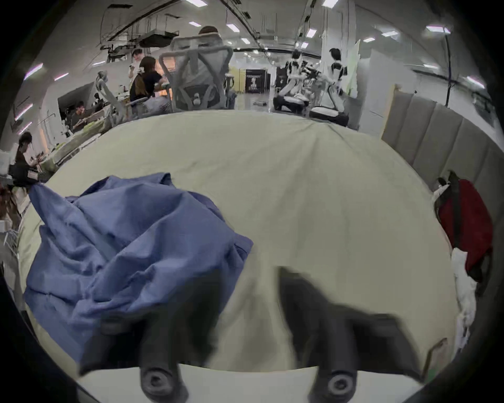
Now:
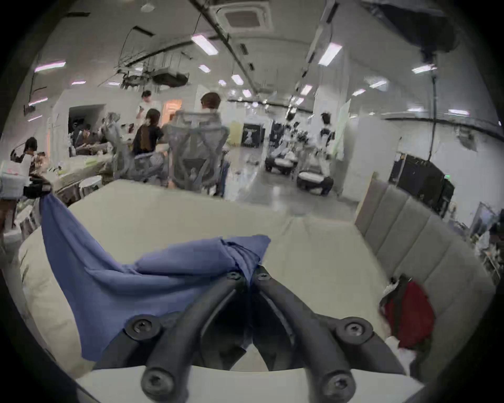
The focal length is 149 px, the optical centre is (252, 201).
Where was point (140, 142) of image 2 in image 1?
[136, 90]
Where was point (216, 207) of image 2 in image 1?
[226, 118]
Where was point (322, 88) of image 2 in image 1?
[328, 30]
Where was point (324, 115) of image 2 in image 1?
[333, 50]
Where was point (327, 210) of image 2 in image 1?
hidden
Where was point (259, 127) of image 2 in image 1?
[263, 71]
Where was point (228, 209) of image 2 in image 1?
[241, 118]
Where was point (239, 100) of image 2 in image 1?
[238, 49]
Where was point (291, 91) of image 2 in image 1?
[294, 37]
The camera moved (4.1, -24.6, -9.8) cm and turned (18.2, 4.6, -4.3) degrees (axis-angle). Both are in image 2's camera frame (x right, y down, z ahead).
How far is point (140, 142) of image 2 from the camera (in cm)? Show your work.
Match in image 1: (136, 90)
Lens distortion: too large to triangulate
Depth ≈ 131.1 cm
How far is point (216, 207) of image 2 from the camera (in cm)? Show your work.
Match in image 1: (226, 118)
Lens distortion: too large to triangulate
Depth ≈ 84.0 cm
